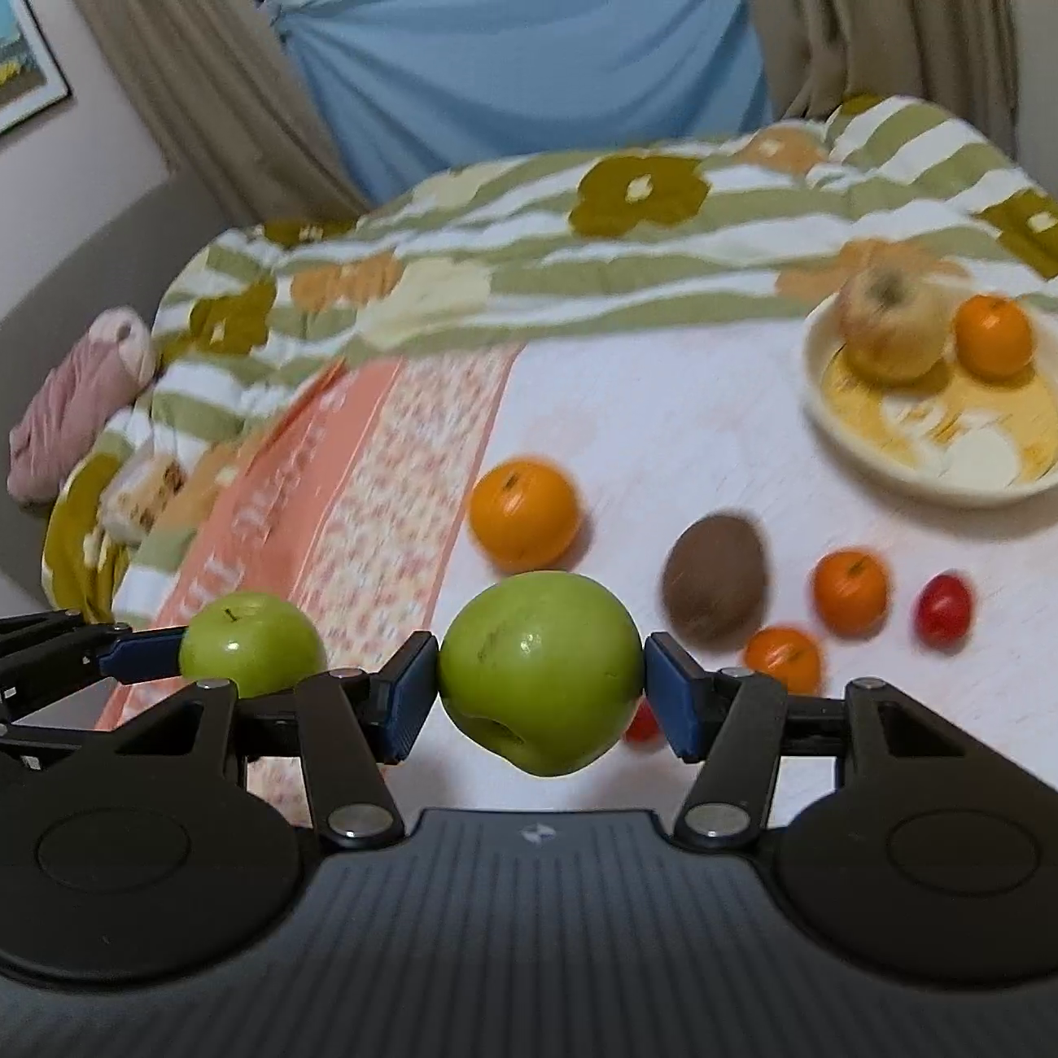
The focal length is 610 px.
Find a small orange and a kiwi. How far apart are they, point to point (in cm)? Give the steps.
Small orange: at (992, 336), depth ~ 27.9 cm
Kiwi: at (714, 580), depth ~ 25.5 cm
Offset in the image plane ~ 23.9 cm
Depth offset = 27.9 - 25.5 = 2.4 cm
Straight-line distance = sqrt(offset in the image plane**2 + depth offset**2) = sqrt(23.9**2 + 2.4**2) = 24.0 cm
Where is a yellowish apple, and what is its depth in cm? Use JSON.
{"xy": [890, 325], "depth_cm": 28.8}
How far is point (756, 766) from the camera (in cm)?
6.9
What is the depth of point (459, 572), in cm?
34.8
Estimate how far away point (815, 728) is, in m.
0.09
